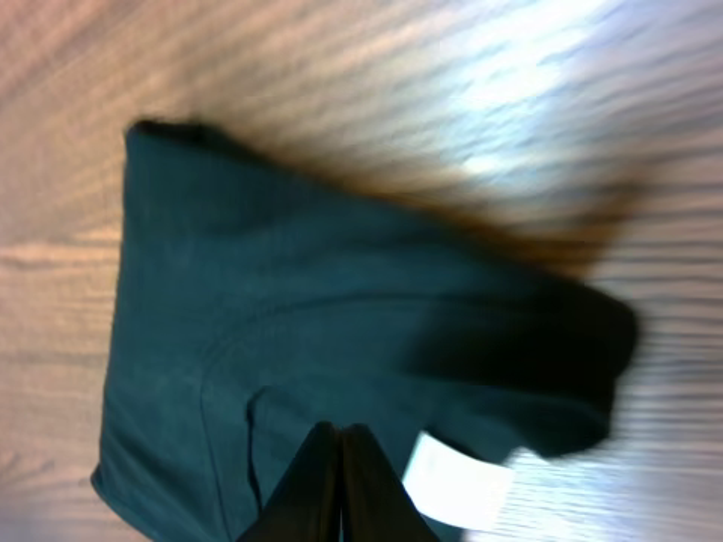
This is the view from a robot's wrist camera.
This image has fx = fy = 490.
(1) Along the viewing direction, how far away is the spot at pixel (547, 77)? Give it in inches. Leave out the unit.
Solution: 5.9
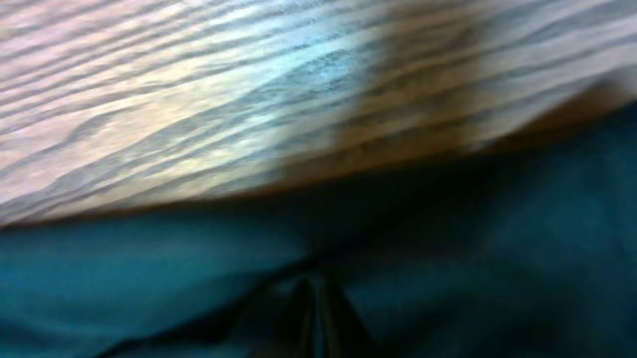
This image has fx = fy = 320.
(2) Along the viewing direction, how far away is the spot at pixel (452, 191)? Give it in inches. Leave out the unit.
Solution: 4.0
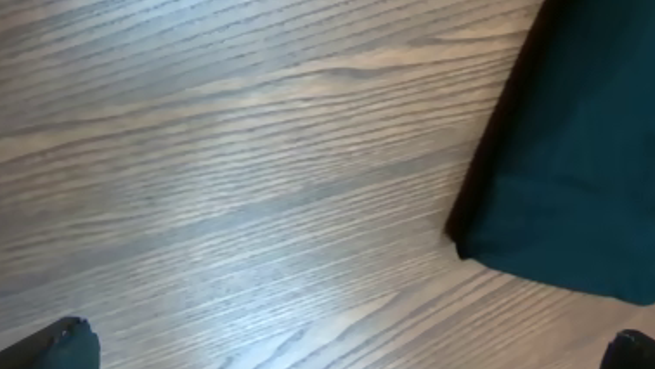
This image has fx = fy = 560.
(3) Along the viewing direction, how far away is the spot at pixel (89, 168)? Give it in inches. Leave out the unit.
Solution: 11.4
